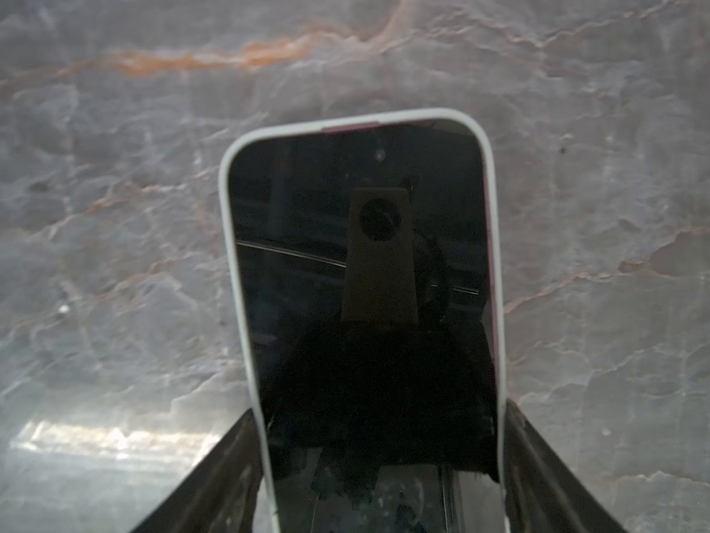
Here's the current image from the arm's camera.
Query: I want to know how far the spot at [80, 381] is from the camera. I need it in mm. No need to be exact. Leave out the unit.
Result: 98
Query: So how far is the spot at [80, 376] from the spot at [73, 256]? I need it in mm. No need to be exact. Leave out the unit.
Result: 34
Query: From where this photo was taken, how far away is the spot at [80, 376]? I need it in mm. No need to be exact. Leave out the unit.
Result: 98
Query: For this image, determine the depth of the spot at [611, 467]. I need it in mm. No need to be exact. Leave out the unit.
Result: 114
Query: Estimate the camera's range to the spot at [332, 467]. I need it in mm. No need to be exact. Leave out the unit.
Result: 100
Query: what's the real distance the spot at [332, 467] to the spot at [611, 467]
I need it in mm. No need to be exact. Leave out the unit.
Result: 111
